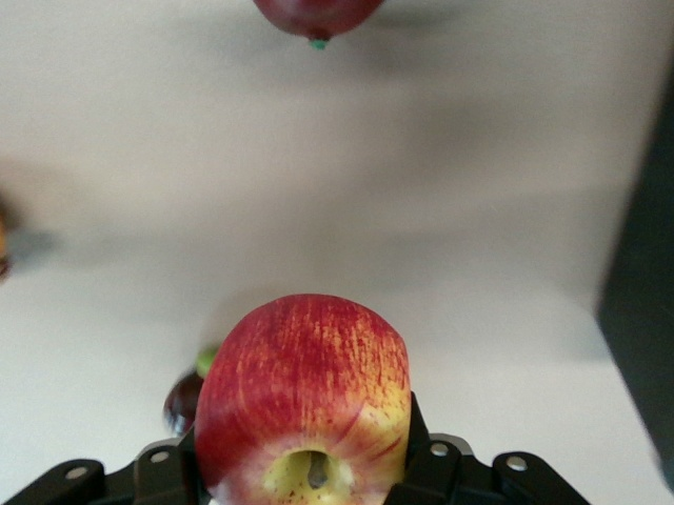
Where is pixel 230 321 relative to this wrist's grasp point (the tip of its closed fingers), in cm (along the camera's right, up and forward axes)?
(-6.5, 1.8, 11.4)

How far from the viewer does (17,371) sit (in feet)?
1.075

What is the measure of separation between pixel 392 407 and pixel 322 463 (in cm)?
2.8

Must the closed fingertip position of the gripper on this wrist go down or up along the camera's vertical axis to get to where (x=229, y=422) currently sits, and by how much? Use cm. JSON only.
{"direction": "up", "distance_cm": 1.8}

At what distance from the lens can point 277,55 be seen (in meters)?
0.177

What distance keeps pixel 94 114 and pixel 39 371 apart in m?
0.242

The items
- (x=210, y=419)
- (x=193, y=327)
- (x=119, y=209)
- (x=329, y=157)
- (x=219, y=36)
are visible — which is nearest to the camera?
(x=210, y=419)

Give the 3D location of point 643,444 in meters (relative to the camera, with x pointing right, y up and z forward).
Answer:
(0.257, -0.159, 0.343)

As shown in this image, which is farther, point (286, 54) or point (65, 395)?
point (65, 395)

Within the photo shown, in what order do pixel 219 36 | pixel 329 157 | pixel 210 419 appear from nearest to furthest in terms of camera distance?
pixel 210 419
pixel 219 36
pixel 329 157

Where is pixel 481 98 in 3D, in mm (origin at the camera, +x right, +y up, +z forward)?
(64, 72, 183)

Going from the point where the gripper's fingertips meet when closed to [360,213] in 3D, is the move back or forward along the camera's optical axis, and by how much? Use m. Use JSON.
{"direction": "forward", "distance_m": 0.058}

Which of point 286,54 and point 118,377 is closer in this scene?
point 286,54

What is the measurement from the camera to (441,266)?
0.241 meters

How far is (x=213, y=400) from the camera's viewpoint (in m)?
0.114

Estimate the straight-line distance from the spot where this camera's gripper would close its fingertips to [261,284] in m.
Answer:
0.110

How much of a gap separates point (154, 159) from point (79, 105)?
40 mm

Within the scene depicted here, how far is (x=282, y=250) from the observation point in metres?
0.240

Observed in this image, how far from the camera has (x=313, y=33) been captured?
0.138 metres

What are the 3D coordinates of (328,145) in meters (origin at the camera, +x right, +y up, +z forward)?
(-0.006, 0.055, 0.200)

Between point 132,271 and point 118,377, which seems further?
point 118,377

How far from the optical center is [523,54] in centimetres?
17.1

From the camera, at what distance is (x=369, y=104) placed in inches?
7.39

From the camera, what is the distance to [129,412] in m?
0.356

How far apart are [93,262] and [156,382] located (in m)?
0.123

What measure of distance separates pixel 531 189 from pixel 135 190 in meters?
0.210

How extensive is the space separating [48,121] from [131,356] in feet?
0.589
